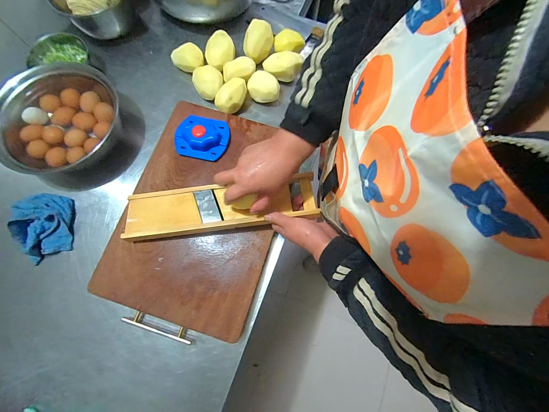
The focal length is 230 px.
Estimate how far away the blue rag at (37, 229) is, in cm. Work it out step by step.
Edge pixels: (37, 194), (37, 265)
Physical size ≈ 15.4 cm
Size in the image = 265 - 194 = 71 px
Depth = focal length · physical size / size in the image = 230 · 15.4 / 71 = 49.9 cm
